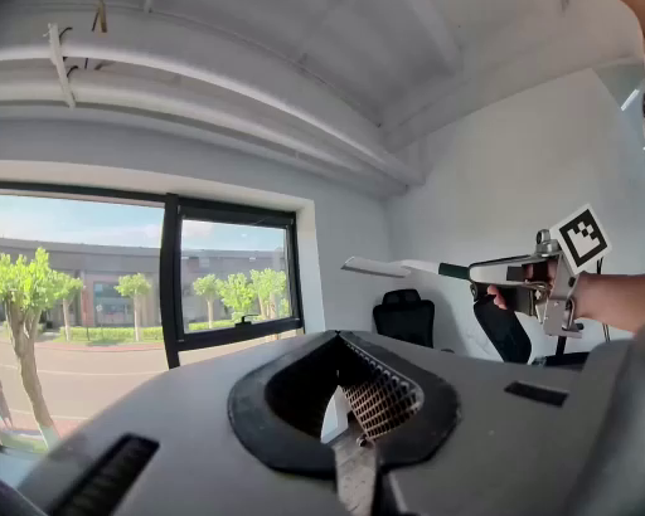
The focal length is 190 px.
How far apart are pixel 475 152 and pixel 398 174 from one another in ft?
2.464

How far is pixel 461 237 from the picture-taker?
1.425 meters

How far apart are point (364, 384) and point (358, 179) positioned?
169.4cm

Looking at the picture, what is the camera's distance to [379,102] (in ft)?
6.027

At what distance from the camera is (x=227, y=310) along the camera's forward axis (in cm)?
125.5

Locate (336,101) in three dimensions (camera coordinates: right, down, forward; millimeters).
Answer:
(132, -1631, 1598)

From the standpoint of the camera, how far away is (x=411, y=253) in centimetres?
184.6

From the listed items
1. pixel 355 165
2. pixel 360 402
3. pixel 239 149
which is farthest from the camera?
pixel 355 165

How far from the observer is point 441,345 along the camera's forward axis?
160.6cm

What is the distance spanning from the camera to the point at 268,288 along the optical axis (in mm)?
1476

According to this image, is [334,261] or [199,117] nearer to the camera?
[199,117]

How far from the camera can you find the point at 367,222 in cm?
182.3

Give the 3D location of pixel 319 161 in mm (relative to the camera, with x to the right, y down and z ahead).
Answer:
(-29, -700, 1279)

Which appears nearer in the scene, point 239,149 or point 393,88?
point 239,149

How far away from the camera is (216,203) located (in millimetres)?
1217

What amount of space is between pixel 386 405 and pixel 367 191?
198.5cm

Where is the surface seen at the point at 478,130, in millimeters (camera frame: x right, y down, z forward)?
(1398, -1122, 1166)

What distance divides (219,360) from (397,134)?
251.2 centimetres

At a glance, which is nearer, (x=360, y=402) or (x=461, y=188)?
(x=360, y=402)

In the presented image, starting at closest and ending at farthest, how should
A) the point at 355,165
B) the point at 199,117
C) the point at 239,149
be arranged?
the point at 199,117 < the point at 239,149 < the point at 355,165

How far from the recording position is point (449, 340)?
154.8 cm

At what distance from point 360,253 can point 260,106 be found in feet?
4.404

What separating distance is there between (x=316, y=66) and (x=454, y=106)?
4.766 feet
